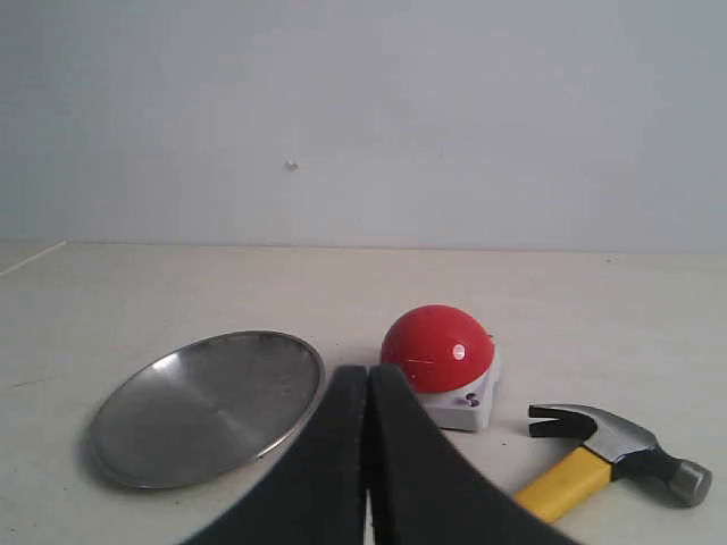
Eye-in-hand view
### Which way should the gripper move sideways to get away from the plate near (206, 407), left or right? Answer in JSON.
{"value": "right"}

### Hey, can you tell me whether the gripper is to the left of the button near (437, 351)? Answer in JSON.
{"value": true}

